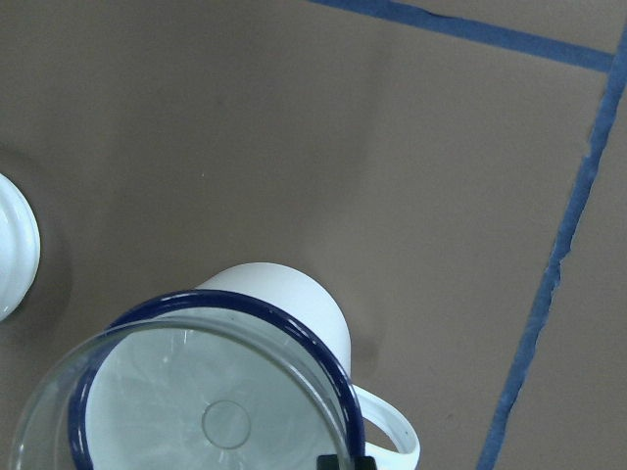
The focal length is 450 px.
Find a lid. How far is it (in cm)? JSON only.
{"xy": [218, 381], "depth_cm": 17.2}
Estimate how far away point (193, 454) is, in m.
0.181
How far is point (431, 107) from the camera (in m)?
0.239
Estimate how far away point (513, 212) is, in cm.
24.1
